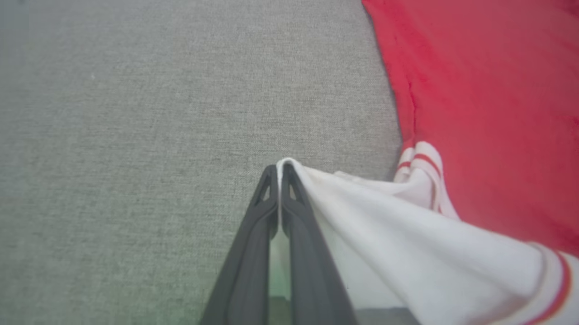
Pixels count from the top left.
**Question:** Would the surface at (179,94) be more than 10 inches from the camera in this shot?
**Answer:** no

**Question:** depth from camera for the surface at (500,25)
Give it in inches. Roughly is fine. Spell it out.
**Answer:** eight inches

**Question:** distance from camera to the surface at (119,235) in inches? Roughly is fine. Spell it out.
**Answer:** four inches

